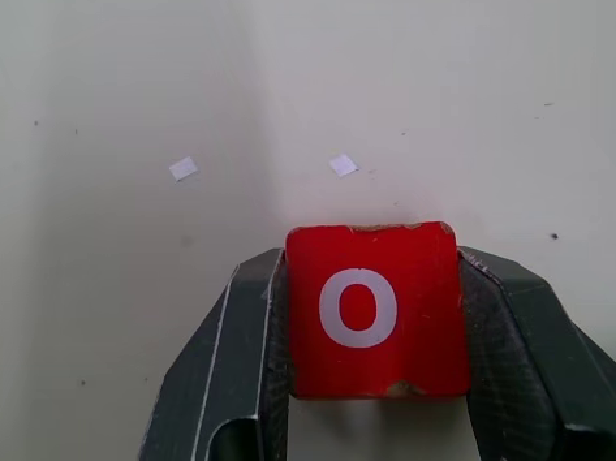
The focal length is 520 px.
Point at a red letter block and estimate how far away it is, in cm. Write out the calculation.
Pixel: (375, 291)
Edges: (374, 227), (381, 396)
Size in pixels = sqrt((381 - 374)**2 + (396 - 227)**2) = 169 px
True size ~ 3.0 cm
Depth = focal length * true size / size in pixels = 520 * 3.0 / 169 = 9.2 cm
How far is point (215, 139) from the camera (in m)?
0.123
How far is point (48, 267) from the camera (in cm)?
11.5
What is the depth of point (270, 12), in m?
0.132
